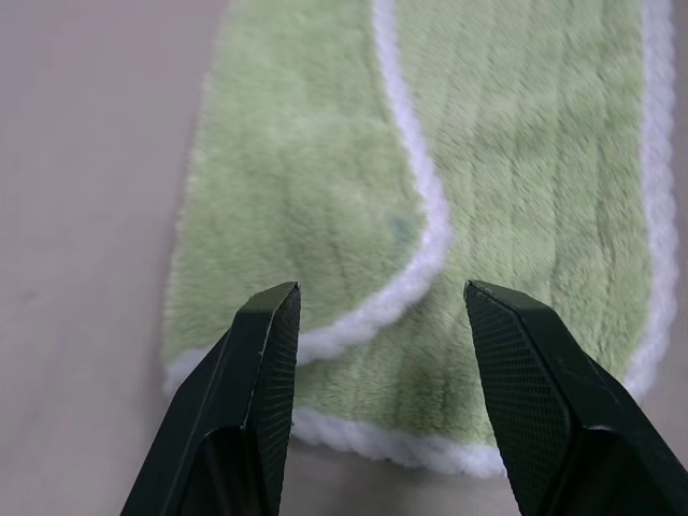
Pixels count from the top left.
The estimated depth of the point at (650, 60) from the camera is six inches.
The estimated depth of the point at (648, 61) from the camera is six inches.
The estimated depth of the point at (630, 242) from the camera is five inches.
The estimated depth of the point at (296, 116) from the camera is six inches.
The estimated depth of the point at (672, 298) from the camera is four inches.
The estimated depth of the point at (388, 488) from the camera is four inches.
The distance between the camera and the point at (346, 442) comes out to four inches.
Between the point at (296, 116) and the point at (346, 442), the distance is four inches.
